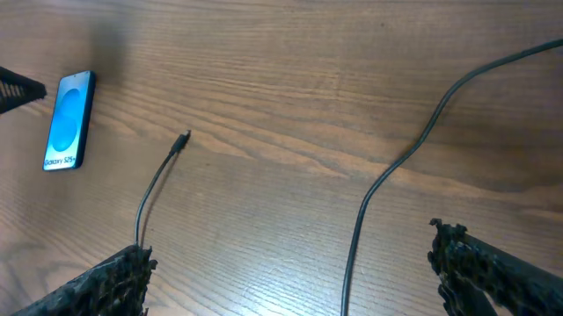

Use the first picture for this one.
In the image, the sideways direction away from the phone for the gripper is right.
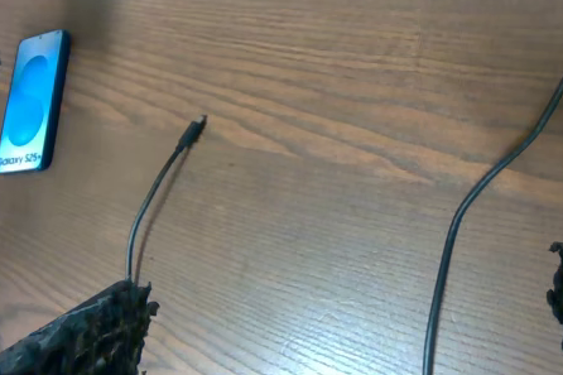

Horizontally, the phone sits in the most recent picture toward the left.
